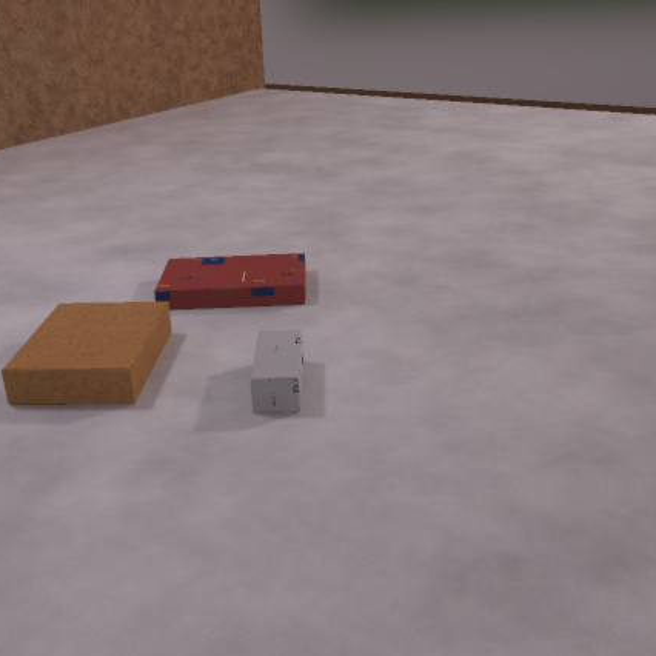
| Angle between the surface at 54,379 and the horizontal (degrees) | 90 |
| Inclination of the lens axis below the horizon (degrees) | 24 |
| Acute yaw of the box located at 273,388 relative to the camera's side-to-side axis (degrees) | 90 |
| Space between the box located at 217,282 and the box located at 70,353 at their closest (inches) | 1.4 |
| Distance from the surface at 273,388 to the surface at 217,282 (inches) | 6.3 |
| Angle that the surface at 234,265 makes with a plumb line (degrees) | 90 |
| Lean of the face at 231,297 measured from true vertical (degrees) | 0 |
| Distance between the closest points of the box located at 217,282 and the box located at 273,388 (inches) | 3.3 |
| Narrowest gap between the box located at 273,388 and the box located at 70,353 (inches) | 2.4 |
